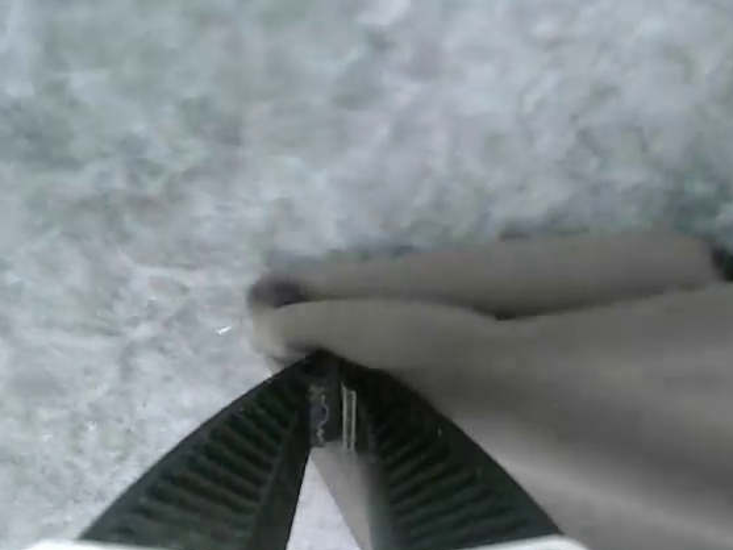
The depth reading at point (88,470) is 5.9 inches.
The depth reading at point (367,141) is 3.8 inches.
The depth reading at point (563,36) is 3.4 inches.
